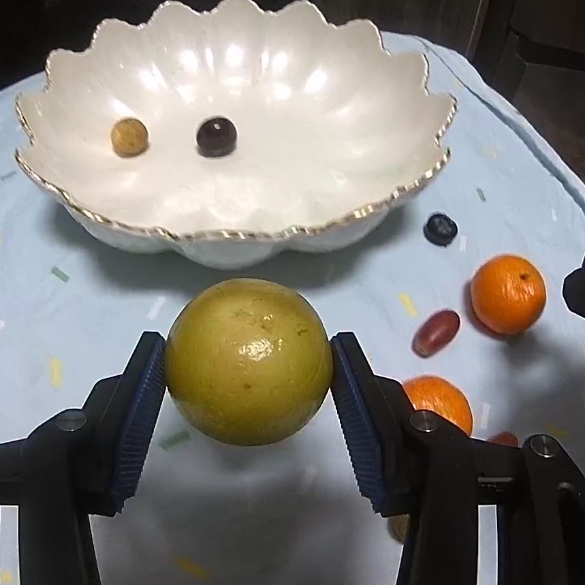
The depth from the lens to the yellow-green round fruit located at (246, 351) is 95 mm.
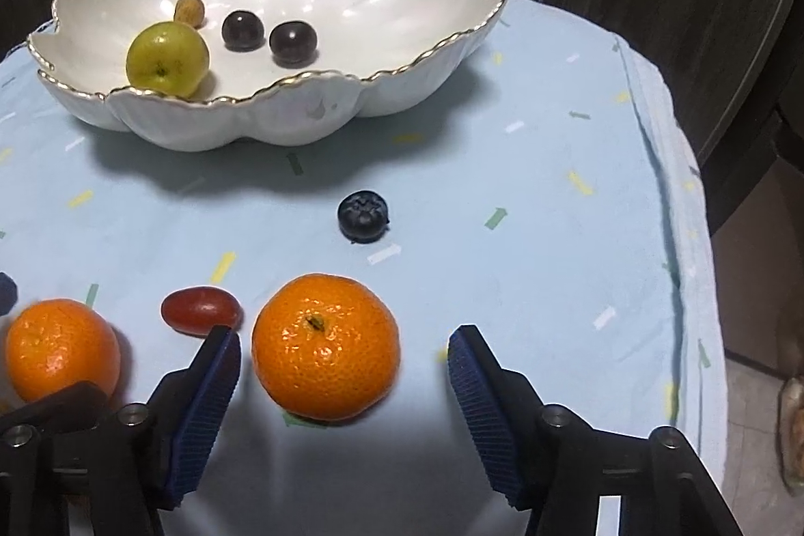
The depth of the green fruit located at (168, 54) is 193 mm.
